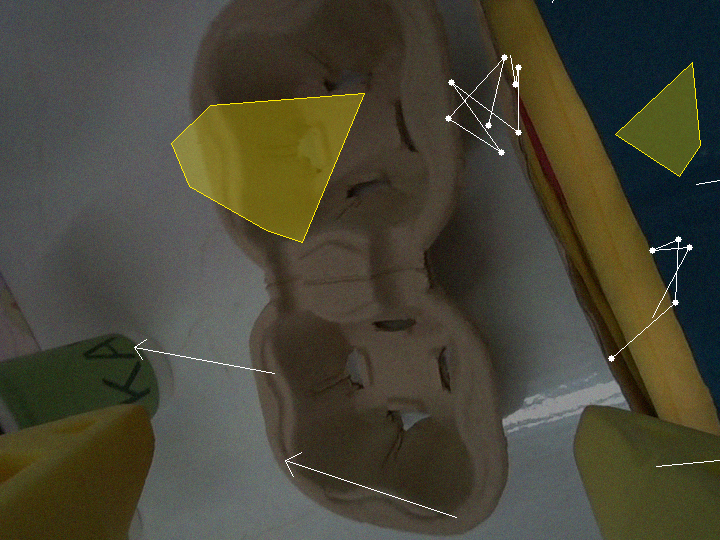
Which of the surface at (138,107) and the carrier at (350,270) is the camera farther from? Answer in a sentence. Comparing how far the surface at (138,107) and the carrier at (350,270) are from the camera, the farther is the surface at (138,107).
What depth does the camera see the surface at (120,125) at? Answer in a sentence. The distance from the camera to the surface at (120,125) comes out to 0.272 m.
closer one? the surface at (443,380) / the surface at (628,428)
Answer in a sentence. In the comparison between the surface at (443,380) and the surface at (628,428), the closer to the camera is the surface at (628,428).
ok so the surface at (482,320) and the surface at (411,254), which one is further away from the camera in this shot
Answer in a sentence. Between the surface at (482,320) and the surface at (411,254), the object deeper in the scene is the surface at (482,320).
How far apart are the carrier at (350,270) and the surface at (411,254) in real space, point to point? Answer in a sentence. The 3D distance between the carrier at (350,270) and the surface at (411,254) comes to 0.024 m.
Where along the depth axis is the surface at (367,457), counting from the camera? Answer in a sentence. The surface at (367,457) appears at a camera distance of 0.201 m.
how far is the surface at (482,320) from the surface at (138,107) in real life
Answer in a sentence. Going straight from the surface at (138,107) to the surface at (482,320) covers 0.230 m.
